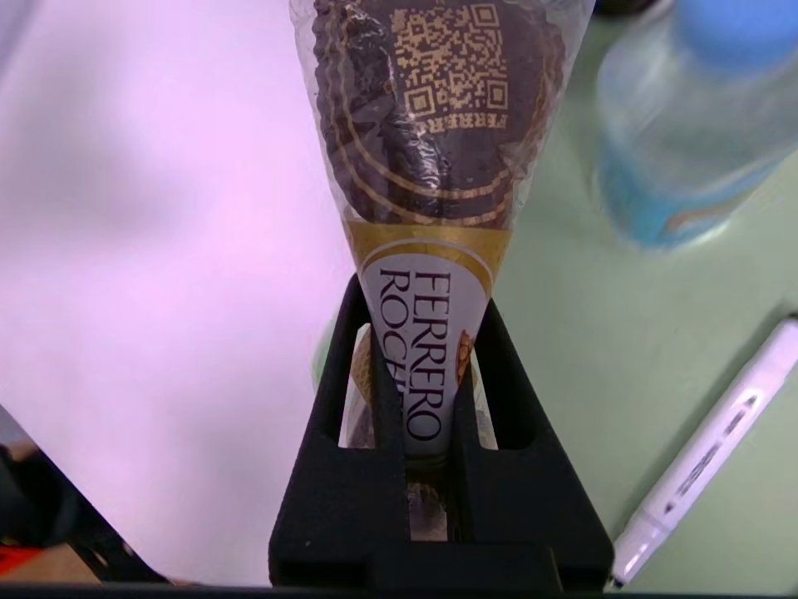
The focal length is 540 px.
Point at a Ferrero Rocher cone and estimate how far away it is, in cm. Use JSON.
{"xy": [441, 69], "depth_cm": 7.2}
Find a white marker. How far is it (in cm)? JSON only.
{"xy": [755, 388], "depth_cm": 24.4}
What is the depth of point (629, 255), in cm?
28.5
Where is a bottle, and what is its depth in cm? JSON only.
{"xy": [721, 90], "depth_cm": 14.3}
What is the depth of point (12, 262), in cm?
46.7
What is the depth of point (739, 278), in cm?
26.5
